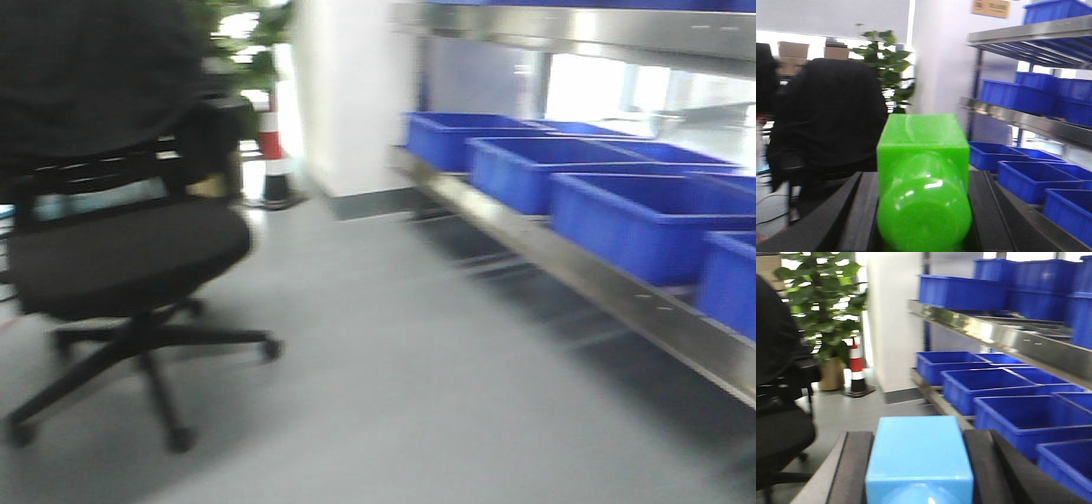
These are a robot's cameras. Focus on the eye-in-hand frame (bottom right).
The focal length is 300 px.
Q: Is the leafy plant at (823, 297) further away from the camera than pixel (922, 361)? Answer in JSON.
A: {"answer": true}
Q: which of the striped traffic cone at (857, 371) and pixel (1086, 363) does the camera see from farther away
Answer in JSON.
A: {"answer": "striped traffic cone at (857, 371)"}
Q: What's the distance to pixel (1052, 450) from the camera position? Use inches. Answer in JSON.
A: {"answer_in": 41.7}
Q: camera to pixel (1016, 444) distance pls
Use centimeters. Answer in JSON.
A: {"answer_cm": 117.7}
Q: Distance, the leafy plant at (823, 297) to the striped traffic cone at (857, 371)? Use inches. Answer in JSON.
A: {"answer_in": 27.0}
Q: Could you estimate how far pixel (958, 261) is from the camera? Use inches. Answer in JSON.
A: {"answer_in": 87.9}
